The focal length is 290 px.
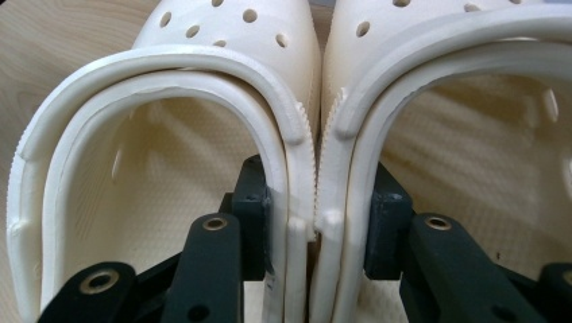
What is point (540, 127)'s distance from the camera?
0.14 meters

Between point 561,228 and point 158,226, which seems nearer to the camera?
point 561,228

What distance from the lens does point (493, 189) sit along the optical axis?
0.14 metres

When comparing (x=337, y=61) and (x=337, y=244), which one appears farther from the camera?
(x=337, y=61)

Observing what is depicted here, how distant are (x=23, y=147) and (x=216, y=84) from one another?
0.220ft

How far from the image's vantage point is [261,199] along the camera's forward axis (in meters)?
0.08

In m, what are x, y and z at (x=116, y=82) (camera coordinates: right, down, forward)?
(-0.050, -0.024, 0.087)

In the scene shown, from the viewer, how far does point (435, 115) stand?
0.16 metres

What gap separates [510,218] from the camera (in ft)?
0.44

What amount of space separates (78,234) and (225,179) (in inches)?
3.02

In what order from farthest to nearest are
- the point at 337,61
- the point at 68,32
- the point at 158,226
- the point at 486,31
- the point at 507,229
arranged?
the point at 68,32
the point at 158,226
the point at 507,229
the point at 337,61
the point at 486,31

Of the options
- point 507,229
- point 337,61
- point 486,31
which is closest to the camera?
point 486,31

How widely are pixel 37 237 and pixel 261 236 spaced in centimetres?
8.6

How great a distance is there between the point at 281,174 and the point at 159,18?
100mm

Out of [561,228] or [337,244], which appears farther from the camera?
[561,228]

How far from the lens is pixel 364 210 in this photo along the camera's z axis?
0.08m

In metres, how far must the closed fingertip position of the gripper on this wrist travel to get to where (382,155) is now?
0.07

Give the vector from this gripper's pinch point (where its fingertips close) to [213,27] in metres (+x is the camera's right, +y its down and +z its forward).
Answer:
(-0.037, -0.062, 0.004)

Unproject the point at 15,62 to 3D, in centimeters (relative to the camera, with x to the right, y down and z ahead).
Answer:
(-24.7, -9.1, 26.7)

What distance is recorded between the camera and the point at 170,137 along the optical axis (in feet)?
0.63

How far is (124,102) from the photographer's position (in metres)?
0.09

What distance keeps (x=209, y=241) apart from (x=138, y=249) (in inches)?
4.87

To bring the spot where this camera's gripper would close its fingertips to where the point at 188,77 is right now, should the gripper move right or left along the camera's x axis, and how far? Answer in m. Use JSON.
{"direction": "left", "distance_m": 0.036}

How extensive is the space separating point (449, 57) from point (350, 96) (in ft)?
0.09

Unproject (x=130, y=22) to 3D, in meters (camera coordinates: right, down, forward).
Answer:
(-0.137, -0.124, 0.258)

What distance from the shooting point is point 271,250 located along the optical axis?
0.09 meters

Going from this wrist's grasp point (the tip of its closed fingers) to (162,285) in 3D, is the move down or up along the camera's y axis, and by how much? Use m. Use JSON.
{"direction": "down", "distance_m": 0.020}
